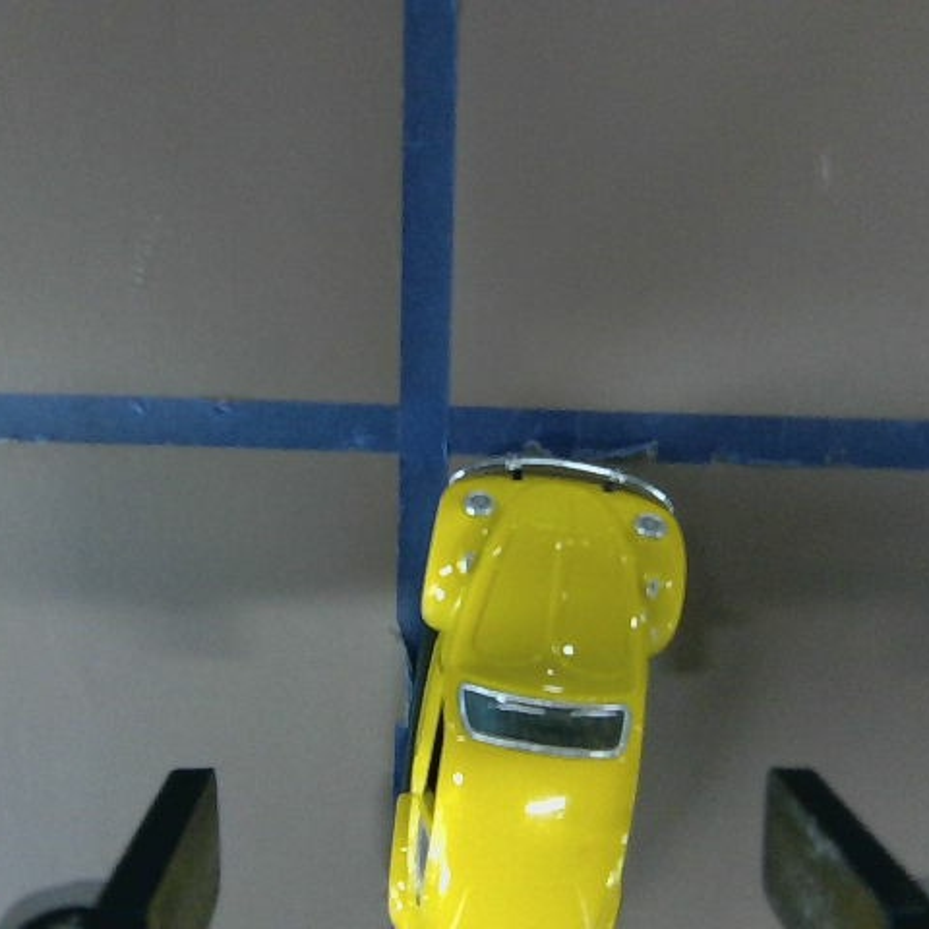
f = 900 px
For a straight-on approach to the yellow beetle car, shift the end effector 0.01 m right and 0.01 m up.
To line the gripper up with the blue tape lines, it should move 0.01 m left and 0.10 m up.
